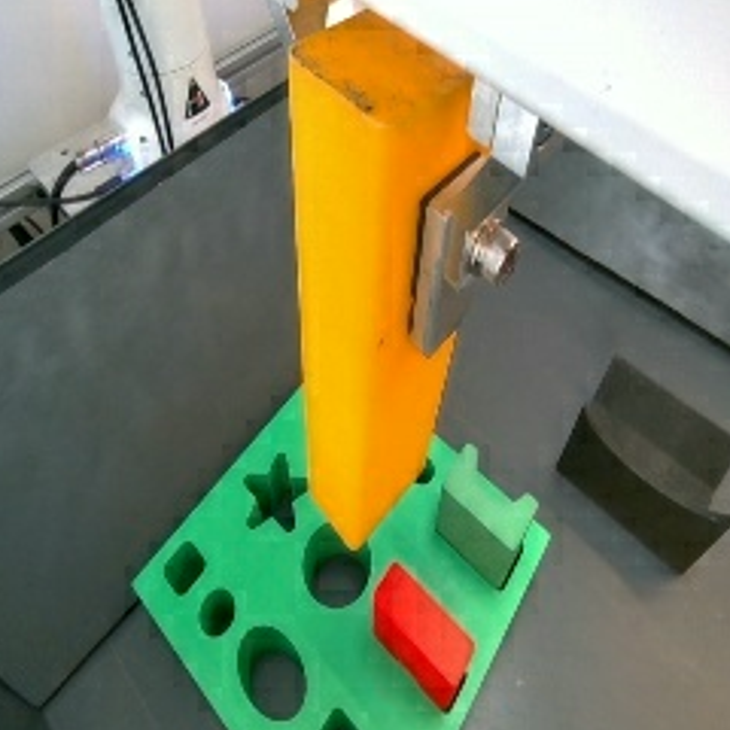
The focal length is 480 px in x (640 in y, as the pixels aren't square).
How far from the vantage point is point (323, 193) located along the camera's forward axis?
12.0 centimetres

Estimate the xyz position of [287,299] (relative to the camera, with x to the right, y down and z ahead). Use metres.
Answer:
(-0.077, -0.048, 0.471)

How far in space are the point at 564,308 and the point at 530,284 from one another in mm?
45

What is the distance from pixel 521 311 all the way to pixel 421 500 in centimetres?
25.4

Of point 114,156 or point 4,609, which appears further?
point 114,156

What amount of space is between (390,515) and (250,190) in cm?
26.1

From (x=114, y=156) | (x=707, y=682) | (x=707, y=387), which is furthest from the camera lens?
(x=114, y=156)

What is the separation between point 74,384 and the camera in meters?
0.367

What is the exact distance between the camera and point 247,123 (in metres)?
0.458

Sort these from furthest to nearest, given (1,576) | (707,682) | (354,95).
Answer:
(707,682)
(1,576)
(354,95)

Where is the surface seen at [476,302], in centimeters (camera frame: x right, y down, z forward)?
(13.1, -5.5, 56.4)

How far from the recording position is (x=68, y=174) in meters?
0.619

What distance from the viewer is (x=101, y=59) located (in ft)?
2.682

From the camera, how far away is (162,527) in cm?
40.4

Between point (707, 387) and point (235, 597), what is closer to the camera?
point (235, 597)

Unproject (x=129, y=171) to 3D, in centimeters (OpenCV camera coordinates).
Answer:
(-29.7, -18.3, 59.5)

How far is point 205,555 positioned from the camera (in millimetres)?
364

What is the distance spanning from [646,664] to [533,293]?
0.314 metres

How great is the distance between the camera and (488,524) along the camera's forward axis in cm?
32.1

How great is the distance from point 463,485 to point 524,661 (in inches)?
5.12

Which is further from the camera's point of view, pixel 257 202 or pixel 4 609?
pixel 257 202

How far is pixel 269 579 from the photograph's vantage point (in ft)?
1.162

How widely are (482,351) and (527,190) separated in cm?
20.9
